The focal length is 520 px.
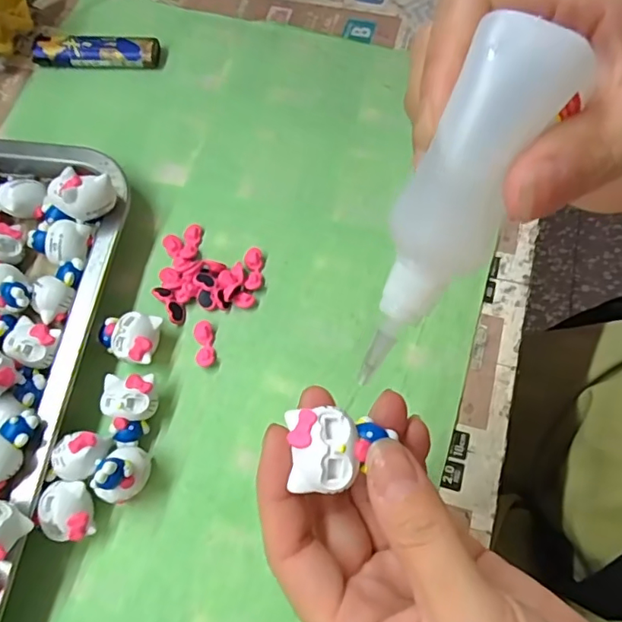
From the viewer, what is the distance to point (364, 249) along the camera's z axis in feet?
0.933

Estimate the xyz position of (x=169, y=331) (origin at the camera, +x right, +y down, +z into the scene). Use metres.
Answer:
(-0.074, 0.011, 0.275)

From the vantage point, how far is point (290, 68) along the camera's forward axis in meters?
0.332

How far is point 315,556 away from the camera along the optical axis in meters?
0.158

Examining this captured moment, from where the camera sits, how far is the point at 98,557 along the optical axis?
0.239 meters

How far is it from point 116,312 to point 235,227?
3.10 inches

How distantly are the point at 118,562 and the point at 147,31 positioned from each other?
318 mm

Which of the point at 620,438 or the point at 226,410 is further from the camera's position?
the point at 620,438

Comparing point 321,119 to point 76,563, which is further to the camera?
point 321,119

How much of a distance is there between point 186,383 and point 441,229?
6.89 inches

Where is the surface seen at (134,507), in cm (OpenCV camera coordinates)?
(-8.3, 9.2, 24.6)

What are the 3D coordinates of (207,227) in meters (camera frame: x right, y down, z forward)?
(-0.059, -0.047, 0.297)

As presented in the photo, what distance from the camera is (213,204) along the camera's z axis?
30.0cm

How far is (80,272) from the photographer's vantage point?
27.1cm

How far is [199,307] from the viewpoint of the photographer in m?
0.277

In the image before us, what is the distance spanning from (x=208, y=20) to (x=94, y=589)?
1.112ft

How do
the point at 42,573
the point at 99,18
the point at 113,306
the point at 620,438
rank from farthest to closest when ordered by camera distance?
1. the point at 99,18
2. the point at 620,438
3. the point at 113,306
4. the point at 42,573

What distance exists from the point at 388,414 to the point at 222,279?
0.137 metres

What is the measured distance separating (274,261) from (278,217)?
28mm

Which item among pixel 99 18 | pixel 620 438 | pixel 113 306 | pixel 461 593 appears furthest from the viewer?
pixel 99 18

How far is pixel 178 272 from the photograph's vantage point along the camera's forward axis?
0.279 meters

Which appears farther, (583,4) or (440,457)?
(440,457)

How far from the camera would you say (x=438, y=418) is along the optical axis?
0.252 meters
